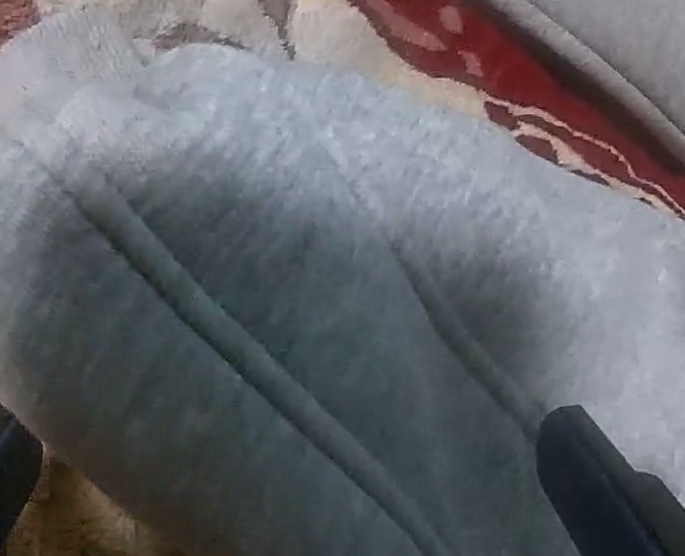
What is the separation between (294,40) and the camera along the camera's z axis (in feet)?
0.758

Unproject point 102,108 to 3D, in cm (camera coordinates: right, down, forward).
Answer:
(-3.4, -2.4, 7.6)

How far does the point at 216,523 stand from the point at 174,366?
0.022 meters

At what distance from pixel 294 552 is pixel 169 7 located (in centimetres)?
18.5

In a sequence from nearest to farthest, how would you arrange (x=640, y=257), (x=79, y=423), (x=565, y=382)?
(x=79, y=423)
(x=565, y=382)
(x=640, y=257)

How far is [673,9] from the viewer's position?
0.230 metres

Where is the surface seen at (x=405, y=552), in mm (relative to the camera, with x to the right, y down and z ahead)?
(11, 44, 86)

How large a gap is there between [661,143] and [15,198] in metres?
0.299

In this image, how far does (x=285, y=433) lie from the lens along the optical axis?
7.9 centimetres

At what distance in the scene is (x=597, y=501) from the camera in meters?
0.089

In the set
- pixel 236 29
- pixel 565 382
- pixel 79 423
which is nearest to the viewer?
pixel 79 423

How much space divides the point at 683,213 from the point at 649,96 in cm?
6.5

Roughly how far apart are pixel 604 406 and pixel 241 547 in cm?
11.3

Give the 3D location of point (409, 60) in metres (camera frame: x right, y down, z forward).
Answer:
(0.032, -0.100, 0.259)

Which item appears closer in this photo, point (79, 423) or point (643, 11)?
point (79, 423)

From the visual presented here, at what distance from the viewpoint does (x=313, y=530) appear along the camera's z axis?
0.077 metres

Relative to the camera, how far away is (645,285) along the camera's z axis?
0.171 metres

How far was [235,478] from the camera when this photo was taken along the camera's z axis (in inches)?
2.91

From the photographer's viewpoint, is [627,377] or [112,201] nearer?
[112,201]

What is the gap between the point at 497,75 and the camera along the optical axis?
11.05 inches

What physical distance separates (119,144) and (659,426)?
0.516 feet

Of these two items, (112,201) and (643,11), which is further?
(643,11)

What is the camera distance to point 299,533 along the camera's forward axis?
0.076 metres
